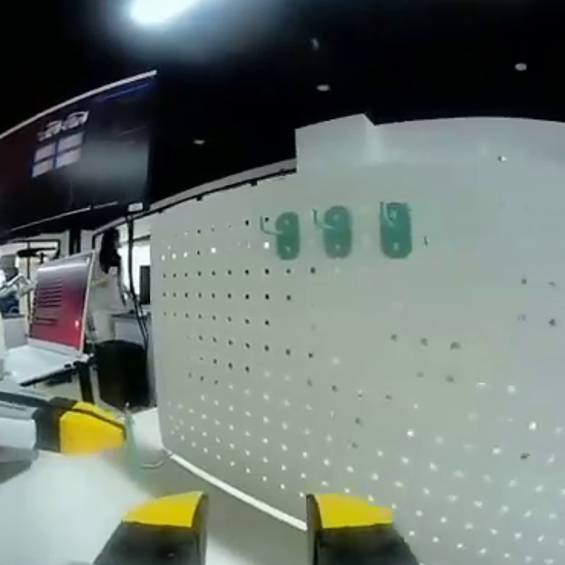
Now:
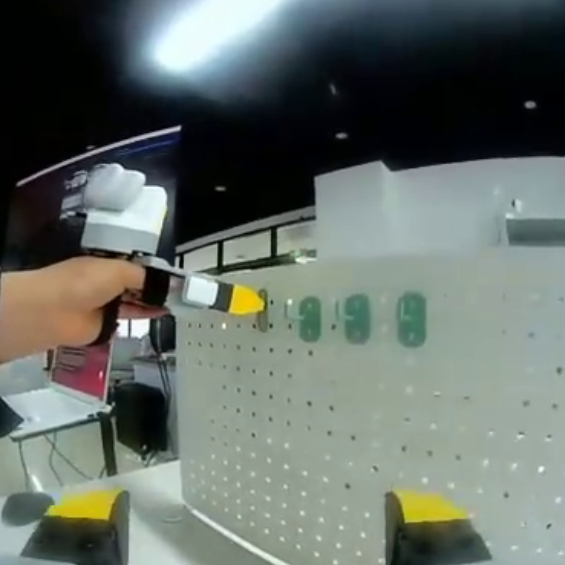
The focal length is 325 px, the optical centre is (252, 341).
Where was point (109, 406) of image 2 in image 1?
[86, 355]
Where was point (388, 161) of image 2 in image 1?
[371, 115]
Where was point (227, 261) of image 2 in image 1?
hidden
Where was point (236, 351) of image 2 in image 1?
[211, 275]
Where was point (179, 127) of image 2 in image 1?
[154, 72]
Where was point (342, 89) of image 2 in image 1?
[324, 42]
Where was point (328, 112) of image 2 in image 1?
[309, 65]
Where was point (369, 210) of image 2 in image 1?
[351, 162]
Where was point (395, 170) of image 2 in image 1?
[379, 124]
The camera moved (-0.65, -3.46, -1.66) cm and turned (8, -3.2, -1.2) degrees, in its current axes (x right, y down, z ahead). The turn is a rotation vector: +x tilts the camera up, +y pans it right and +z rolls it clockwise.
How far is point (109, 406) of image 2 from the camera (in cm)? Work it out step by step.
Same point in image 1: (86, 355)
Lens distortion: too large to triangulate
Depth by eye: about 70.3 cm
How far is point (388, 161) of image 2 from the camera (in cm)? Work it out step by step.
Same point in image 1: (371, 115)
Lens distortion: too large to triangulate
Depth by eye: about 247.3 cm
